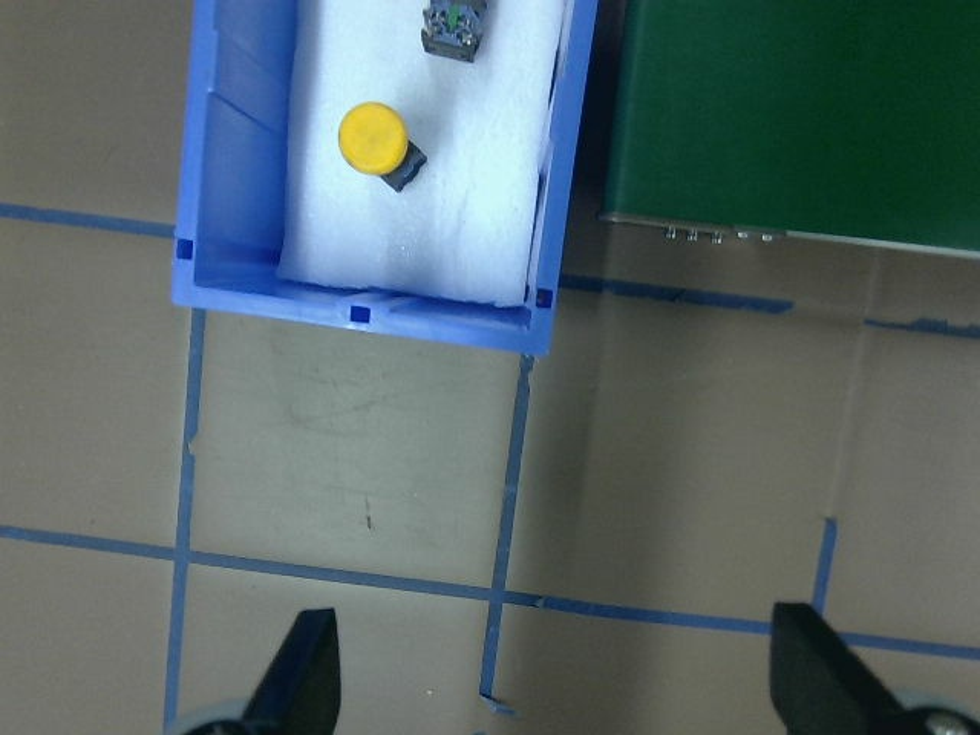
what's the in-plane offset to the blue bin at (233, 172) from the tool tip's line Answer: left by 6.4 inches and up by 5.6 inches
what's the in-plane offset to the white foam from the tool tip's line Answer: left by 1.7 inches and up by 4.3 inches
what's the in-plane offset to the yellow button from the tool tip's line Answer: left by 3.2 inches and up by 6.4 inches
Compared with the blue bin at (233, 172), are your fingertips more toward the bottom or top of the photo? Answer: bottom
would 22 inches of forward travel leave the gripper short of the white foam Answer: nope
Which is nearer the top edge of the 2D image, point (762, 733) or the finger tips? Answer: the finger tips
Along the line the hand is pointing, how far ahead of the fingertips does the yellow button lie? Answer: 9.9 inches
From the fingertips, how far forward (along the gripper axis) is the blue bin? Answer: 10.3 inches
